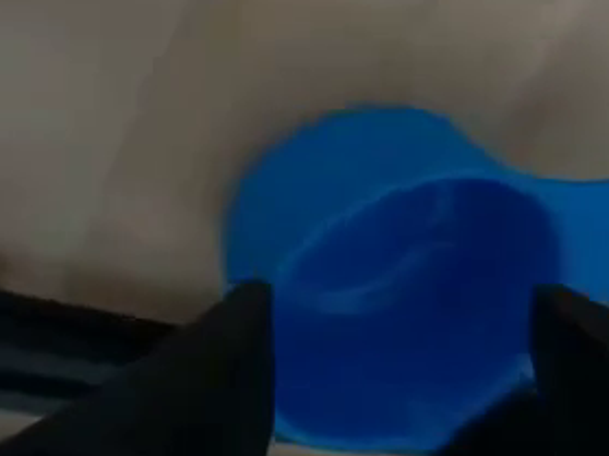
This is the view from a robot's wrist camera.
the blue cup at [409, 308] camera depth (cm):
20.2
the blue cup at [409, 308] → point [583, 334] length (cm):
11.7
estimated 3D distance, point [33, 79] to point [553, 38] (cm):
13.5
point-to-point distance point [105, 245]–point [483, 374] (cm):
10.5
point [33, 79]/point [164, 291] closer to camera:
point [33, 79]
